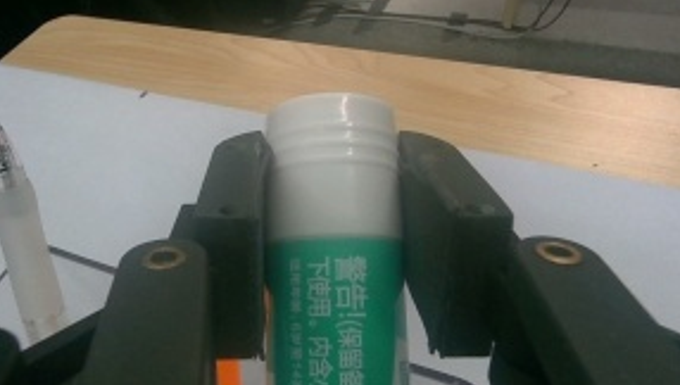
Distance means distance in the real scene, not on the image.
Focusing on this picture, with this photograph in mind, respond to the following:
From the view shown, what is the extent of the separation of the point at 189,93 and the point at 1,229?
0.864 feet

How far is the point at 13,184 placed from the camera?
0.123 metres

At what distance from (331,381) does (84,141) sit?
29.8 cm

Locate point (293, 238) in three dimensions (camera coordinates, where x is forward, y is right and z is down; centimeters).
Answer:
(9.0, -0.8, 0.8)

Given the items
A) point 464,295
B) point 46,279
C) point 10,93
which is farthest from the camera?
point 10,93

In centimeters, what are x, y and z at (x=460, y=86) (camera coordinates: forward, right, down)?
(35.1, 7.9, -7.1)

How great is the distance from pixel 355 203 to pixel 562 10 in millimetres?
1661

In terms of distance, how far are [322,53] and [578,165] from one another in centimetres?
19.6

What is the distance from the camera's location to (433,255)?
0.269 feet

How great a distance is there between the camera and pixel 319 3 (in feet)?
5.487

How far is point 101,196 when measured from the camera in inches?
11.42

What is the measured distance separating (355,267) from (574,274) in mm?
33

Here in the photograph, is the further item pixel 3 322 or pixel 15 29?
pixel 15 29

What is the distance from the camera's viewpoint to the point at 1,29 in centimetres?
98.2

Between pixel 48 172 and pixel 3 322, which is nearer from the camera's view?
pixel 3 322

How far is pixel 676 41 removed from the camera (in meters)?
1.395

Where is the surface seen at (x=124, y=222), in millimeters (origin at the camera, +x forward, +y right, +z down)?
(275, -118, 16)

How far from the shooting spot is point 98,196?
29.1 centimetres

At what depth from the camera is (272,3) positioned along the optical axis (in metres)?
1.427

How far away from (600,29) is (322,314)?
1608 mm

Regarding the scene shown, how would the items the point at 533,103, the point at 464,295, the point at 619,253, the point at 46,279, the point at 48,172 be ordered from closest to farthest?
the point at 464,295 → the point at 46,279 → the point at 619,253 → the point at 48,172 → the point at 533,103

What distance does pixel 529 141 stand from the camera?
1.028 ft

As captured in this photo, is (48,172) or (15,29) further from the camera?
(15,29)
